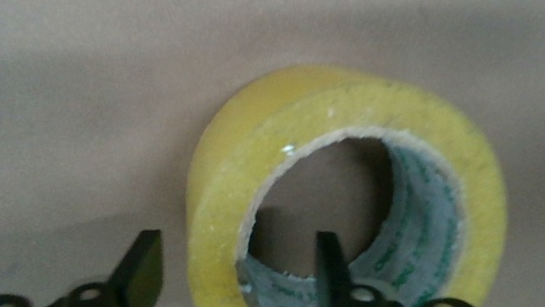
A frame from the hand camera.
[INFO] fingertip offset to the tape: right 7.3 cm; up 1.0 cm; back 0.2 cm
